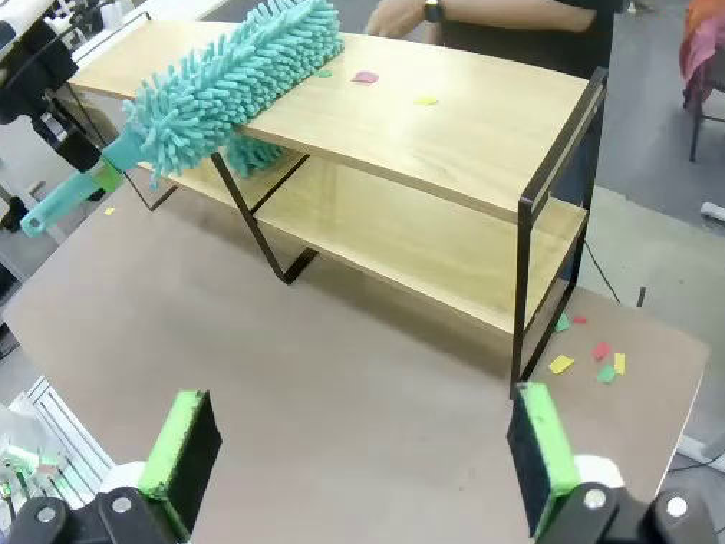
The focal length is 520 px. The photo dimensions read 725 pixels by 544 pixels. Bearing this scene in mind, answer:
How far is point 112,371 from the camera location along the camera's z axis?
2.608 ft

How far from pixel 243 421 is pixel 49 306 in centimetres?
54.2

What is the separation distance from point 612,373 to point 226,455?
52.9 centimetres

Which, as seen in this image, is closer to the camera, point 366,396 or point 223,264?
point 366,396

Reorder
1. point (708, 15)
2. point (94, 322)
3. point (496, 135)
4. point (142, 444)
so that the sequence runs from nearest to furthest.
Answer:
1. point (496, 135)
2. point (142, 444)
3. point (94, 322)
4. point (708, 15)

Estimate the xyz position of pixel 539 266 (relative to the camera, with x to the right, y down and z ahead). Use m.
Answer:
(0.196, -0.006, 0.555)

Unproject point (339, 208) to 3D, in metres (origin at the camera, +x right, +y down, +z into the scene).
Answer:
(-0.030, -0.083, 0.676)

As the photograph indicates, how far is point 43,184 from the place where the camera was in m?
2.80

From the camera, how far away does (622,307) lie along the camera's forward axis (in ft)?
2.19

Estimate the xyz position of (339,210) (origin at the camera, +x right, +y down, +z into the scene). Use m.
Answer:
(-0.030, -0.080, 0.673)

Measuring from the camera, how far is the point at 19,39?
1.051 ft

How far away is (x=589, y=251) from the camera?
5.683ft

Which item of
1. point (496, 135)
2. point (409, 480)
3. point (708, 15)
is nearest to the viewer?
point (496, 135)

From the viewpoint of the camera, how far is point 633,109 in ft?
7.03

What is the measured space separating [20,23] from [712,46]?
231.6cm

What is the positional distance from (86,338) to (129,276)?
0.14 meters

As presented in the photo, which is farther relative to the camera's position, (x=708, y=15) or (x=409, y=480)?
(x=708, y=15)

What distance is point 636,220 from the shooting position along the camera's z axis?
1.77 m

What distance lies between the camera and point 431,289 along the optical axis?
56.8cm

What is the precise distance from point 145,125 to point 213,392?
1.374 ft

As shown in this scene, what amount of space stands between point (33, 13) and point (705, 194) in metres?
2.19

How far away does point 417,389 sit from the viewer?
671 millimetres

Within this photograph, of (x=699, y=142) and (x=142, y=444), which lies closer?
(x=142, y=444)
